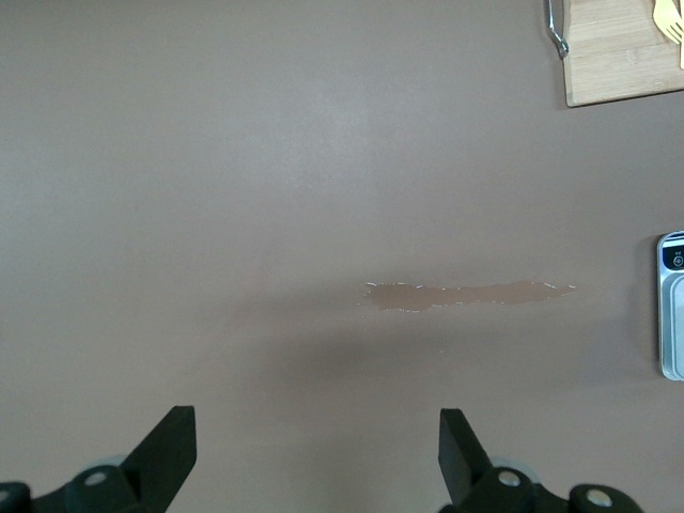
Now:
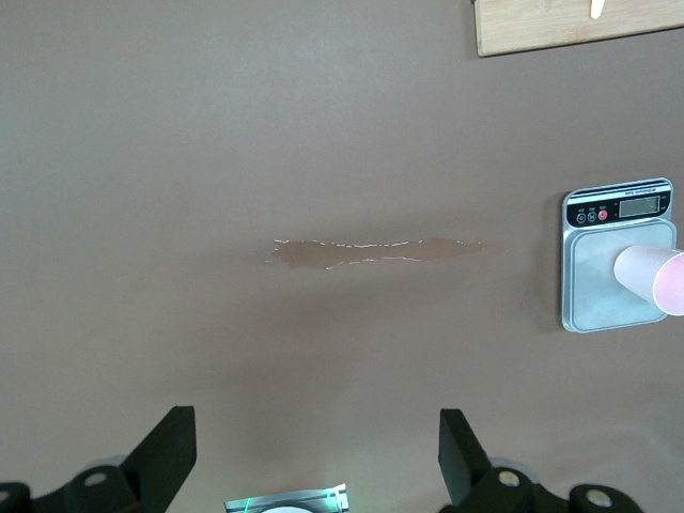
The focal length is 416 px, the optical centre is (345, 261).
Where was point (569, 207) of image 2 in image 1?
[664, 250]
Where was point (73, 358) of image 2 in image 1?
[163, 397]
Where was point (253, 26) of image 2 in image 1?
[356, 83]
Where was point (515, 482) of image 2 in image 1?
on the gripper
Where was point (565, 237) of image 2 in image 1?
[662, 281]
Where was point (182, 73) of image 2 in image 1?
[288, 126]
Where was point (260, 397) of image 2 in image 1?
[344, 442]
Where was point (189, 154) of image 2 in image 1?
[290, 200]
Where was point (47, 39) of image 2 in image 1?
[172, 100]
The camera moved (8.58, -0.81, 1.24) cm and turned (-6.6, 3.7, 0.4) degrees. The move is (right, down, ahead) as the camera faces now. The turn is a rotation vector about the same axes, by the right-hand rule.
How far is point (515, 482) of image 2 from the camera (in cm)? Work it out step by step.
In image 1: it moves with the camera, so can't triangulate
Estimated depth ≈ 10.2 cm
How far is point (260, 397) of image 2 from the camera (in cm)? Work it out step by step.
In image 1: (344, 442)
Lens distortion: small
Without the rotation = (344, 442) rotated by (6.6, -3.7, -0.4) degrees = (319, 388)
Parallax in x = 319 - 260 = 59 px
Pixels from centre = 319 - 345 = -26 px
Depth = (focal length · move right - pixels from centre · move ahead) / parallax = (416 · 8.58 - (-26) · 1.24) / 59 = (3569.28 - (-32.24)) / 59 = 3601.52 / 59 = 61.0 cm
